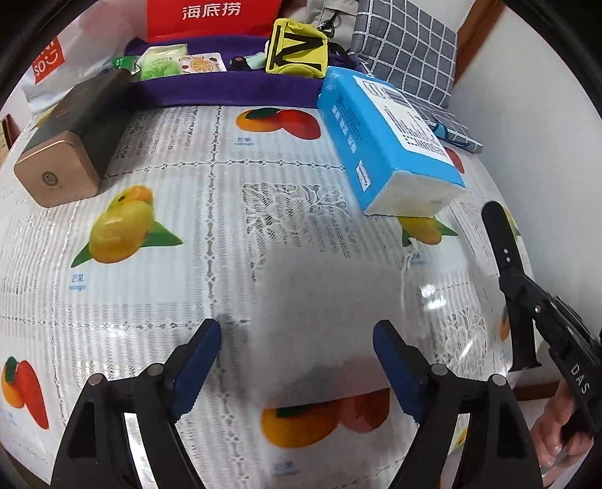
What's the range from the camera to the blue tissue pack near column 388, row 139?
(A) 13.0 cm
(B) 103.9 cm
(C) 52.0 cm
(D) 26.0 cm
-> A
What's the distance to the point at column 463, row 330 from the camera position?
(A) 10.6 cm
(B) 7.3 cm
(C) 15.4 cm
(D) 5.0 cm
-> C
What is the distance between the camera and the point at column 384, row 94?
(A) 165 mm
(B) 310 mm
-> A
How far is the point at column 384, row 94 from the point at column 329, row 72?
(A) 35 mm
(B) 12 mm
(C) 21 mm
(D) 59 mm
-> D
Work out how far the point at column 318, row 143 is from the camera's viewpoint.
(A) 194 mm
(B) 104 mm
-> A
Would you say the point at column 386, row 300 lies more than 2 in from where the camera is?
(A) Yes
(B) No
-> A
